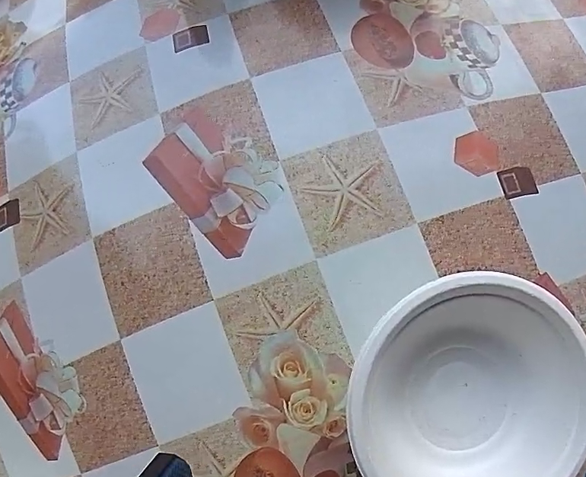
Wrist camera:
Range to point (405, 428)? Looks like 0.219 m.
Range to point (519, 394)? Looks like 0.220 m.
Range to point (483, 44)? Looks like 0.287 m.
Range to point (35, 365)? Looks like 0.248 m.
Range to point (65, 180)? Looks like 0.275 m.
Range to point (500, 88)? Looks like 0.277 m.
